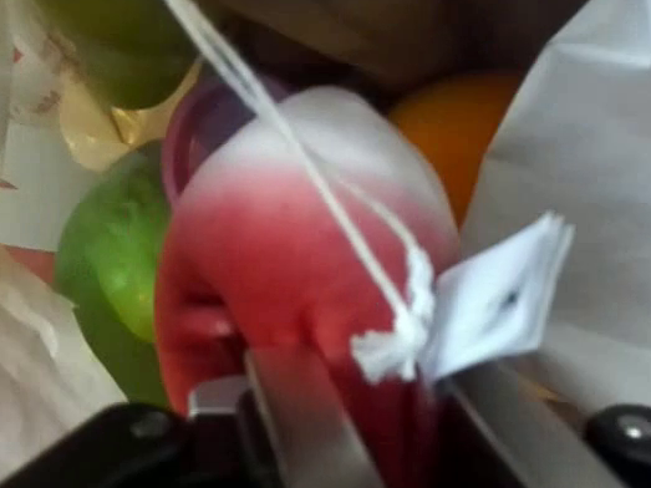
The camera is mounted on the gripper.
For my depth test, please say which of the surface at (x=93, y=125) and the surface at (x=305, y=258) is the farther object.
surface at (x=93, y=125)
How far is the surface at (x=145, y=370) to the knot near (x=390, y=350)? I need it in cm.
15.8
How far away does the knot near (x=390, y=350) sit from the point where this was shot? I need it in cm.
12.3
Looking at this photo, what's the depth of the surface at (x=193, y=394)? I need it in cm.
13.3
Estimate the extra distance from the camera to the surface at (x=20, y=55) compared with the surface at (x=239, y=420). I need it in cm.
14.5
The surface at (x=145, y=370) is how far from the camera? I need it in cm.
26.6
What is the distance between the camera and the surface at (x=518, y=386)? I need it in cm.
13.7
